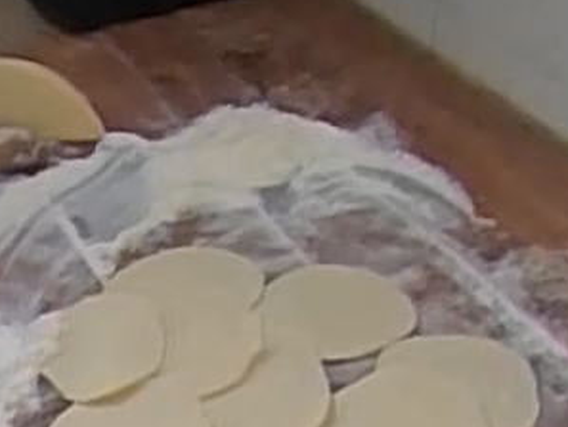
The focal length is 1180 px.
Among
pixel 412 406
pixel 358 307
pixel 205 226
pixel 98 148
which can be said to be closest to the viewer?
pixel 412 406

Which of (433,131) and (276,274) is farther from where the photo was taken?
(433,131)

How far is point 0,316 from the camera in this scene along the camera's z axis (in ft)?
1.869

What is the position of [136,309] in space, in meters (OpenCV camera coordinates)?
(-0.070, 0.046, 0.562)

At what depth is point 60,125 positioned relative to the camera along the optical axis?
2.433 ft

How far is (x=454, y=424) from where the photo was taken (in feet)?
1.650

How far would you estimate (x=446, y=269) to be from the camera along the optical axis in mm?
614

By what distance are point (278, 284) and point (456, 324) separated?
3.52 inches

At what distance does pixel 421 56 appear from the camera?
31.27 inches

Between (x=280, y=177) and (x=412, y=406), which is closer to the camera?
(x=412, y=406)

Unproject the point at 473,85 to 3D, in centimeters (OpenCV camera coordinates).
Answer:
(11.8, -8.0, 74.9)

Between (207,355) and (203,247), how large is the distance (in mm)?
99

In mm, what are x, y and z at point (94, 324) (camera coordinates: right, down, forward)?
(-89, 52, 552)

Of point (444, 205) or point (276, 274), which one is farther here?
point (444, 205)

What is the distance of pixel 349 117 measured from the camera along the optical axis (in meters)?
0.775

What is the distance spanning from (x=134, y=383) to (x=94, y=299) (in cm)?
7.0

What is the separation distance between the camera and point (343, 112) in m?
0.775

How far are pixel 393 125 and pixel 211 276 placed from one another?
200 millimetres

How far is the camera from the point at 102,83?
0.788m

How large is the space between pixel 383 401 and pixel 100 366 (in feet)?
0.415

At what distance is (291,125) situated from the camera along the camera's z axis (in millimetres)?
733

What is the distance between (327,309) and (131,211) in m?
0.143

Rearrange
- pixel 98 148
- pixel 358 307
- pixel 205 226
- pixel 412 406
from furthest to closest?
pixel 98 148 > pixel 205 226 > pixel 358 307 > pixel 412 406
